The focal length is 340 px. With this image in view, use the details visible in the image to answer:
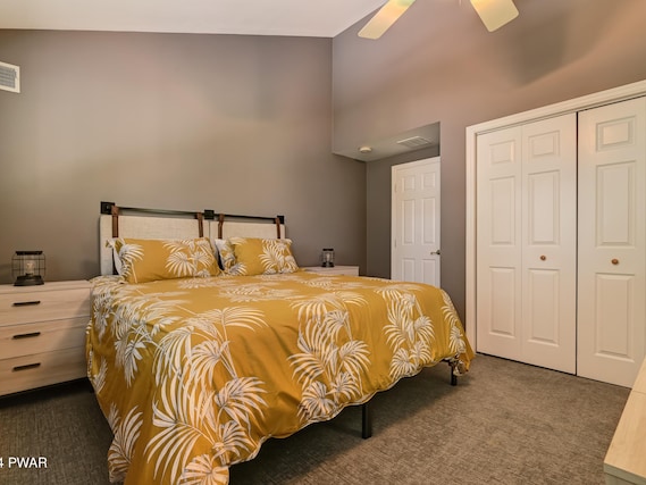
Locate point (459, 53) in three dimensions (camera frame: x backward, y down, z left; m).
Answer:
(-3.13, -1.73, -1.25)

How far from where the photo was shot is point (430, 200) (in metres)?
4.06

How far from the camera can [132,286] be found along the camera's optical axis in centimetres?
216

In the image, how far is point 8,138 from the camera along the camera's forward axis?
99.8 inches

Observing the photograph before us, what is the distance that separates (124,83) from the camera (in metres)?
3.02

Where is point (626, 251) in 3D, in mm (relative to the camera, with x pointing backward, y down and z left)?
(-2322, 62, -2074)

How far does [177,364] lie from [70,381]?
1766 millimetres

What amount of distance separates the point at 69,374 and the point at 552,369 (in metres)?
3.46

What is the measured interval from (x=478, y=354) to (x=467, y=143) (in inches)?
75.2

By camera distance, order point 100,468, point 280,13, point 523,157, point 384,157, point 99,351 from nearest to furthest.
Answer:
point 100,468
point 99,351
point 523,157
point 280,13
point 384,157

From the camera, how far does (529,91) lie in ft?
8.93

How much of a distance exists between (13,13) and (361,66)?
10.3 ft

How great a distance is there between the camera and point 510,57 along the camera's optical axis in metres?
2.82

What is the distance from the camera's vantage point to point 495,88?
292 centimetres

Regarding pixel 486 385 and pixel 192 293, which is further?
pixel 486 385

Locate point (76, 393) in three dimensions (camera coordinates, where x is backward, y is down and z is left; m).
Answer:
(-2.26, 0.99, 1.62)

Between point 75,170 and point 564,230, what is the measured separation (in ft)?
12.7

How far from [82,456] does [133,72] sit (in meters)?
2.97

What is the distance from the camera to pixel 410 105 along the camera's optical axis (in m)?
3.54

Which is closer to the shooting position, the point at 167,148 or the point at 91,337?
the point at 91,337

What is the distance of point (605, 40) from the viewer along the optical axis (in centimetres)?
235

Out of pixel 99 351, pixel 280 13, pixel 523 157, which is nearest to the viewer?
pixel 99 351

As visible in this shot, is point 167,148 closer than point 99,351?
No
